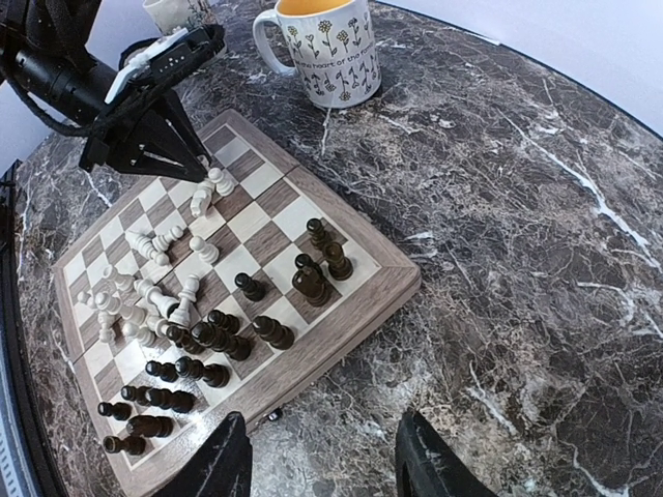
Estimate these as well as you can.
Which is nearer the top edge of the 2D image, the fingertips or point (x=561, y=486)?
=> the fingertips
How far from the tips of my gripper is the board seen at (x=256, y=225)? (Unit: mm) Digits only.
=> 211
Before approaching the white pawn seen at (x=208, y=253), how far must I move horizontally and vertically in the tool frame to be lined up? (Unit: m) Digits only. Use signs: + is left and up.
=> 0.091, -0.033
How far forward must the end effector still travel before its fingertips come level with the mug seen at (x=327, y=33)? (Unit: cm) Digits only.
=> 26.7
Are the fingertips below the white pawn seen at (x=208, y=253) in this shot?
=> yes
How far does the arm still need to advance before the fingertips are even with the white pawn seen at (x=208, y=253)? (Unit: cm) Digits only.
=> 18.1
